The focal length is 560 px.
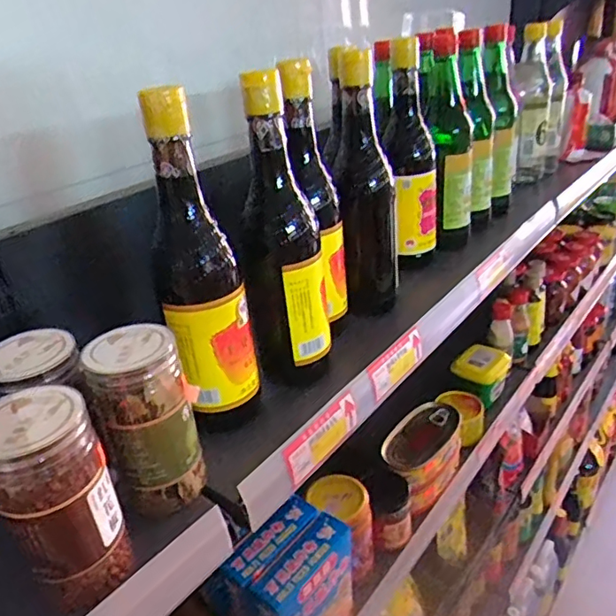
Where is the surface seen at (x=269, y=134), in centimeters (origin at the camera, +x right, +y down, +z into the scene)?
(-2.9, -13.1, 41.9)

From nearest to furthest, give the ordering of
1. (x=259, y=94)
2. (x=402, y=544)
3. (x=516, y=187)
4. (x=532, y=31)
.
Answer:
1. (x=259, y=94)
2. (x=402, y=544)
3. (x=532, y=31)
4. (x=516, y=187)

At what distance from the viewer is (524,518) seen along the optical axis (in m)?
1.316

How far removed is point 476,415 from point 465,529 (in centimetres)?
23.3

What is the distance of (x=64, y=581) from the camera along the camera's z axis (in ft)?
1.039

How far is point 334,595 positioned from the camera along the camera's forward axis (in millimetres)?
545

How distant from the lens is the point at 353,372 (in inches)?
21.90

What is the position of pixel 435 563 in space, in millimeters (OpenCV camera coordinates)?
(202, 406, 887)

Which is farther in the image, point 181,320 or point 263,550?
point 263,550

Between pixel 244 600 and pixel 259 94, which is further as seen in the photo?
pixel 244 600

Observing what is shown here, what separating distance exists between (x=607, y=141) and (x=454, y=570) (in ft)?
3.625

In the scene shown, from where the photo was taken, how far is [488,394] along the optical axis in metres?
0.879

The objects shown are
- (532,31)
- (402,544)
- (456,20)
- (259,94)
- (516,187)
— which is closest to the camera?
(259,94)

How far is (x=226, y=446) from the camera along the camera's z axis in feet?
1.506

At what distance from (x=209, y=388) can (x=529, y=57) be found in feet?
2.979

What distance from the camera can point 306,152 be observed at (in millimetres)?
500

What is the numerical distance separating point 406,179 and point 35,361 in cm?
45.7

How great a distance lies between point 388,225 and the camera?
0.581 meters

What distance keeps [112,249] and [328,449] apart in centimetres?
31.4

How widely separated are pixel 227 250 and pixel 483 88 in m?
0.530

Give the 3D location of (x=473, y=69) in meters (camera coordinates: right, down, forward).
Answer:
(0.224, -0.324, 0.756)

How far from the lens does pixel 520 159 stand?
3.346ft

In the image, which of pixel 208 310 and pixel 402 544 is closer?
pixel 208 310
